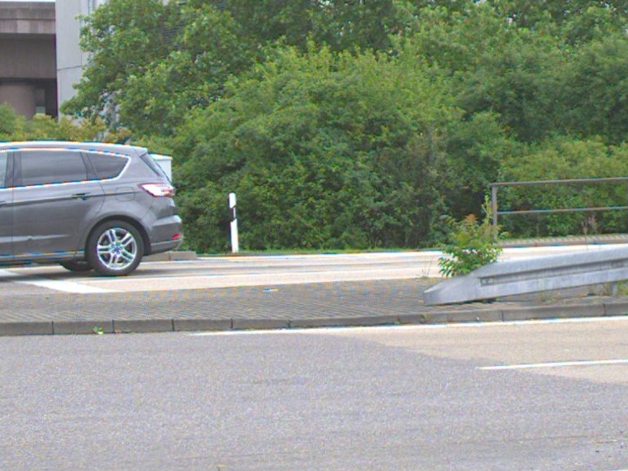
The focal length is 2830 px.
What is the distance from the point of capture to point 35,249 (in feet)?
111

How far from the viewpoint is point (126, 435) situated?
15577 millimetres

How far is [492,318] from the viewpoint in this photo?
80.5 ft

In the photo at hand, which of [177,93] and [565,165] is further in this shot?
[177,93]

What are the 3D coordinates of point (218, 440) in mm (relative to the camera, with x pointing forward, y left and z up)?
(15155, 508, -1092)

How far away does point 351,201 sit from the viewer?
167 feet

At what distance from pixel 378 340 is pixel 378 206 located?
2849 centimetres

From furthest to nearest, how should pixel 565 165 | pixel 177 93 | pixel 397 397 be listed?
pixel 177 93, pixel 565 165, pixel 397 397

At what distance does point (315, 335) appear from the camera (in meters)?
23.2

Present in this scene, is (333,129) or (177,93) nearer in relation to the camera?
(333,129)

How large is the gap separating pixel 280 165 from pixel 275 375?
31.7 meters

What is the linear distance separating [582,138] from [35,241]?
68.2 feet

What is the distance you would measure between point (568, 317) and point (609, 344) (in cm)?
301

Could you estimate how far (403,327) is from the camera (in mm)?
23901

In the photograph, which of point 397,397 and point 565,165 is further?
point 565,165

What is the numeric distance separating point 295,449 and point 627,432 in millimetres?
1889

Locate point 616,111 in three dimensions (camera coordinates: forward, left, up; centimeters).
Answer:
(5349, -571, 231)

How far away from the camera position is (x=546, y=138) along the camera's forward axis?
53.8 m

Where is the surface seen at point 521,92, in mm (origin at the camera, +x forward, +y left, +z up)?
(53477, -3929, 2677)

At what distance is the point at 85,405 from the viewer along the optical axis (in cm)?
1720

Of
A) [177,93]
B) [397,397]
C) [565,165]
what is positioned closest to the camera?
[397,397]

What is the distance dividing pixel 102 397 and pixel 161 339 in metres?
5.15

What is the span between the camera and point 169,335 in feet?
76.0
